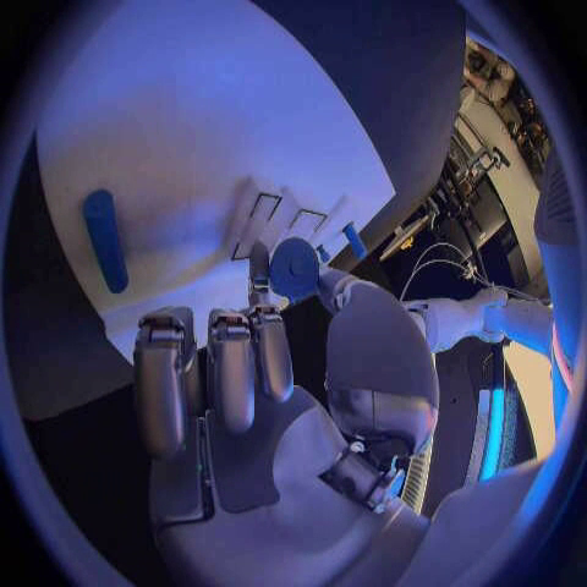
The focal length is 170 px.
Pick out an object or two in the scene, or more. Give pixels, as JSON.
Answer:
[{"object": "blue cylinder", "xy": [107, 240]}]

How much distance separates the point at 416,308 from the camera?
322 mm

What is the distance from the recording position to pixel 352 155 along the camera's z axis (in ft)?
0.401

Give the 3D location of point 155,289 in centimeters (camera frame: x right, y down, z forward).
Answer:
(-11.1, -0.2, 11.1)

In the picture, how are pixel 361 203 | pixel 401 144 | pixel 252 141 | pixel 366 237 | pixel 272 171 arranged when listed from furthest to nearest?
pixel 366 237 → pixel 361 203 → pixel 401 144 → pixel 272 171 → pixel 252 141

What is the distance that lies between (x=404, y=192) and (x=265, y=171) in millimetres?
331

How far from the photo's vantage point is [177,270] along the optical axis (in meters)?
0.114

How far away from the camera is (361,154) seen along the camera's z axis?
12.6cm

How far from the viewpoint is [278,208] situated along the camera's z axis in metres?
0.108

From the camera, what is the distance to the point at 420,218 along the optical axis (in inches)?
45.42

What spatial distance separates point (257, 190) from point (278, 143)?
27 millimetres

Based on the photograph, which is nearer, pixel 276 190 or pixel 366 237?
pixel 276 190

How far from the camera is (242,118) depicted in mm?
61

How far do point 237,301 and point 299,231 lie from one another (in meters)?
0.128

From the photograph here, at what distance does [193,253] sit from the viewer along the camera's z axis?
0.370 feet

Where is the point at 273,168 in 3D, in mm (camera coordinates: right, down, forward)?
(-11, -65, 96)

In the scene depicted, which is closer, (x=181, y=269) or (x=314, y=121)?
(x=314, y=121)

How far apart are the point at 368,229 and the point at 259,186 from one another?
31.0 centimetres
